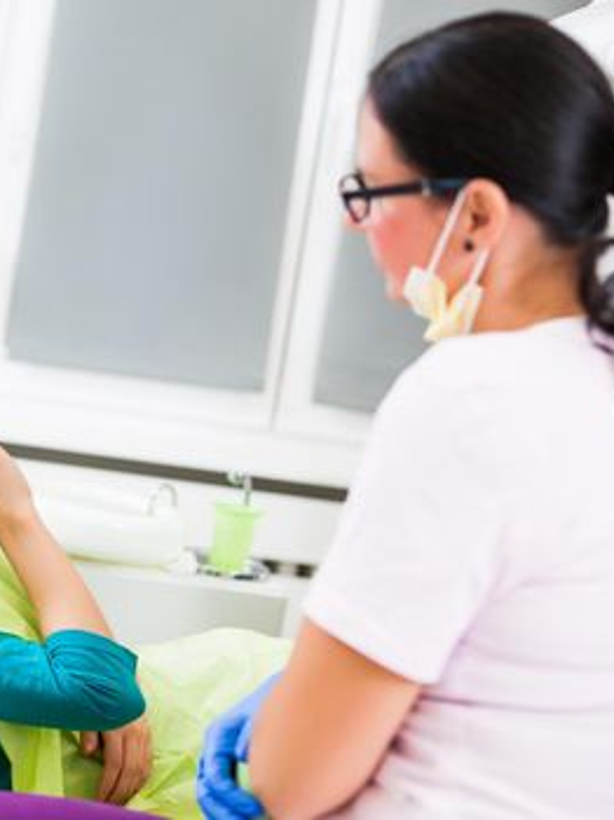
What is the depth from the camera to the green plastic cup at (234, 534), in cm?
230.7
